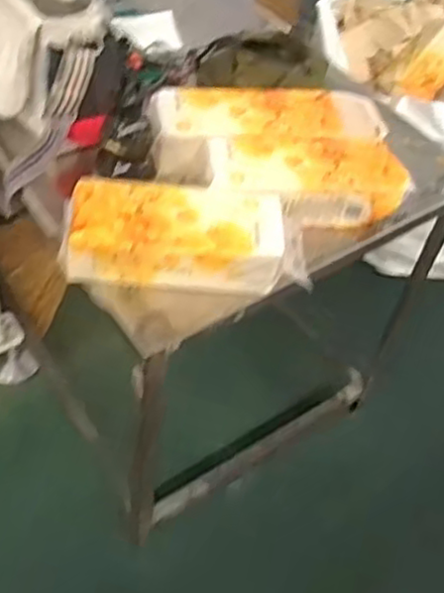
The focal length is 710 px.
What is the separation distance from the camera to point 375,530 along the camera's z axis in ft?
5.721

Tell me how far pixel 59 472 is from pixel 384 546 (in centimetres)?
79.6

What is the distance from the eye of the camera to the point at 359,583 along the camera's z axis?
1742 millimetres

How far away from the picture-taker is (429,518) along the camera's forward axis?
1.695 m

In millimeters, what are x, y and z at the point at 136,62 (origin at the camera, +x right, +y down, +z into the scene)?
(-170, -465, 1369)

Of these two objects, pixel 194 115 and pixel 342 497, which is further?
pixel 342 497

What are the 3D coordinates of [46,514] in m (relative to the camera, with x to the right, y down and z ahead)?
(-0.442, 0.541, 1.801)

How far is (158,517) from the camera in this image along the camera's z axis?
5.413 ft

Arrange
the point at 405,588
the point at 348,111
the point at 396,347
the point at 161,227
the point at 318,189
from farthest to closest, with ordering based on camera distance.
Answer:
the point at 396,347
the point at 405,588
the point at 348,111
the point at 318,189
the point at 161,227

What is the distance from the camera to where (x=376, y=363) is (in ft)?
6.172

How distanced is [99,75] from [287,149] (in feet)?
1.086

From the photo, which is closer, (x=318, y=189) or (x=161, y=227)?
(x=161, y=227)

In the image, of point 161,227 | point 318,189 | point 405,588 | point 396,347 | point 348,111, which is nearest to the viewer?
point 161,227

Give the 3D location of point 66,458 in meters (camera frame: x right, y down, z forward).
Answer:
(-0.388, 0.401, 1.784)

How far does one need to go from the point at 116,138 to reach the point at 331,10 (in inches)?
53.62

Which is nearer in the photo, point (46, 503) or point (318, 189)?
point (318, 189)

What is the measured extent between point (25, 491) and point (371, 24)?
1753 mm

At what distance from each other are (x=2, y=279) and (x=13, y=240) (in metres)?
0.124

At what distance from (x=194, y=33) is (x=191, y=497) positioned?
1.134 meters

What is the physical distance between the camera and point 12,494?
180.3 cm

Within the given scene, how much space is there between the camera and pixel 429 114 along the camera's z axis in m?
1.908

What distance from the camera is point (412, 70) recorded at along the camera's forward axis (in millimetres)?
2039

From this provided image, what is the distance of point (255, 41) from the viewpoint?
1.400m
